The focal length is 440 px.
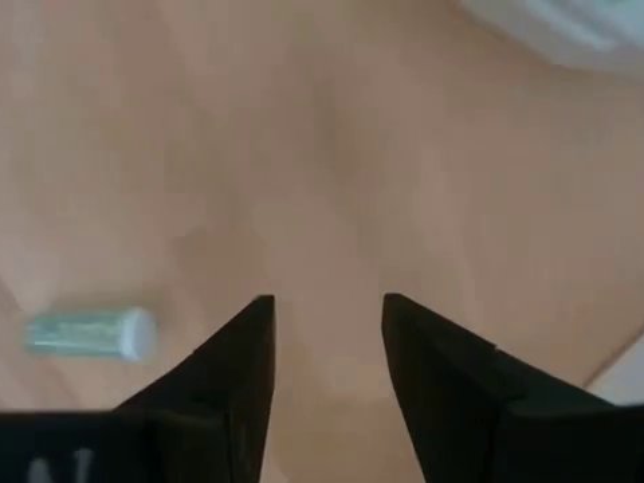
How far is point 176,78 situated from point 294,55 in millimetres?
55

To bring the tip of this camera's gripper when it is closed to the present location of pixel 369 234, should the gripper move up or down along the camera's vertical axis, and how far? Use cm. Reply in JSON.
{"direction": "up", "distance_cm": 2.2}

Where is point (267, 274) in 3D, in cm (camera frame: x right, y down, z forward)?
(-2.9, 1.7, 22.7)

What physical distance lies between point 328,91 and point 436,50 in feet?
0.165

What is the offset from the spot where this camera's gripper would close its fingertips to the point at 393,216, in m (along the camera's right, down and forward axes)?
(0.032, -0.031, 0.109)

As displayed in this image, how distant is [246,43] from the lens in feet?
0.628

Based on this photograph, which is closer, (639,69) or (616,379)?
(639,69)

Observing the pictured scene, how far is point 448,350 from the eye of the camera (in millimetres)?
78

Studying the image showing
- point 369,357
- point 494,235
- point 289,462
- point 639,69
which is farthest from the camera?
point 289,462

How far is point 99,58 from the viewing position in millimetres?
191

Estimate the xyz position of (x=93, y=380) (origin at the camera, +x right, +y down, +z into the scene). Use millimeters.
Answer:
(-135, 82, 248)

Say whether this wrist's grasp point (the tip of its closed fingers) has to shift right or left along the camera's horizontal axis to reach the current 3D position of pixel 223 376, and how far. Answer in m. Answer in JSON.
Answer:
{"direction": "left", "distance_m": 0.018}

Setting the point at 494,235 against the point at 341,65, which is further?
the point at 494,235

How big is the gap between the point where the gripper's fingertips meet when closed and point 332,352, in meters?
0.140

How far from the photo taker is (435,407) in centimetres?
8.0

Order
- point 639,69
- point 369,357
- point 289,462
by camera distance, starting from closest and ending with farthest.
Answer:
1. point 639,69
2. point 369,357
3. point 289,462

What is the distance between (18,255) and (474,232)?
239 mm

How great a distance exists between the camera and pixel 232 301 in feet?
0.761

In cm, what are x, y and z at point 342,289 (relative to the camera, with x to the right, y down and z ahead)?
(1.1, 2.5, 23.1)

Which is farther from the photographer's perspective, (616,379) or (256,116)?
(616,379)

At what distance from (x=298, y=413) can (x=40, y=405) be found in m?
0.158

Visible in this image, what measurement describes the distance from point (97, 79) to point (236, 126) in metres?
0.068

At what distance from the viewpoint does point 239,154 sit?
0.679 ft

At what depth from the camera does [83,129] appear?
0.201m

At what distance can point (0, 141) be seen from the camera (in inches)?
7.97

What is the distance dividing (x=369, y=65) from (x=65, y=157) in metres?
0.152

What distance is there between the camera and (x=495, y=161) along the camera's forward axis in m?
0.211
